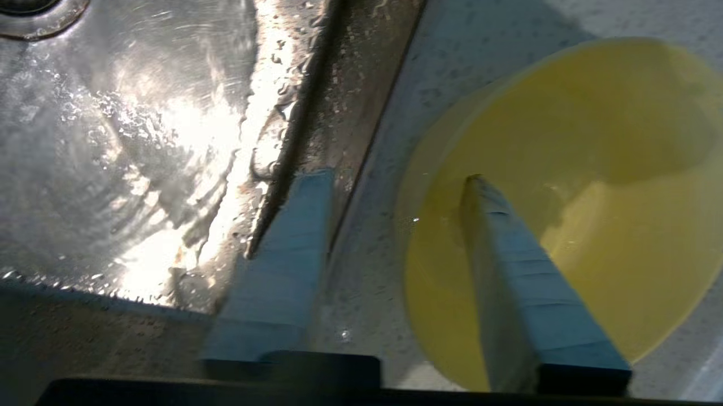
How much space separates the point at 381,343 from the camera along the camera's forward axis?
171 millimetres

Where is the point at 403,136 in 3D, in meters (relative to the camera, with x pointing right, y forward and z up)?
(0.016, 0.146, 0.027)

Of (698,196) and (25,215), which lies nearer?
(698,196)

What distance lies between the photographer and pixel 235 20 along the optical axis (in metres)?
0.316

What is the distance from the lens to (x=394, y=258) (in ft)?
0.524

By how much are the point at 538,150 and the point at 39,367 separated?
17.75 inches

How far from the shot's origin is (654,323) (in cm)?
16.0

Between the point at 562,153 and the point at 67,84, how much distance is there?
376mm

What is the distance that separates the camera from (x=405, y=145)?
0.147 meters

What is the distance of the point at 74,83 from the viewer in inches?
12.00

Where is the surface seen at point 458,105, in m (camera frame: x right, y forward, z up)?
(0.038, 0.147, 0.040)

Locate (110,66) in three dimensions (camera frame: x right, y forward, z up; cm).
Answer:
(-21.6, 30.7, 11.8)

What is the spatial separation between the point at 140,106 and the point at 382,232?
280 millimetres

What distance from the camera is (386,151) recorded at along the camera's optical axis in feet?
0.479

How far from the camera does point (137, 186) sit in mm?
334

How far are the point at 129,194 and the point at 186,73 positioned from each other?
123 mm

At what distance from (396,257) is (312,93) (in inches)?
9.05

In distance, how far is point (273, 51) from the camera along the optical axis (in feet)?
1.072

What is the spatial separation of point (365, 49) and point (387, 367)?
0.280m

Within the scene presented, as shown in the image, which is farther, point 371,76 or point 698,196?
point 371,76

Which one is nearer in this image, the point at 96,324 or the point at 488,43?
the point at 488,43
